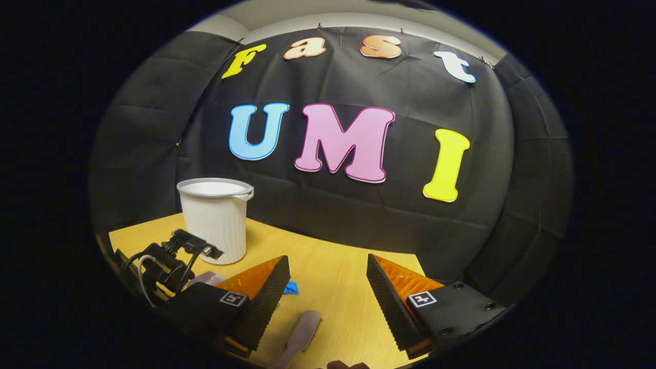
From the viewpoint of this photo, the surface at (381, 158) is 518 millimetres away.
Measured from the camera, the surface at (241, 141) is 639 millimetres away.
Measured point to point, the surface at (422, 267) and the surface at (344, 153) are 645 millimetres apart.
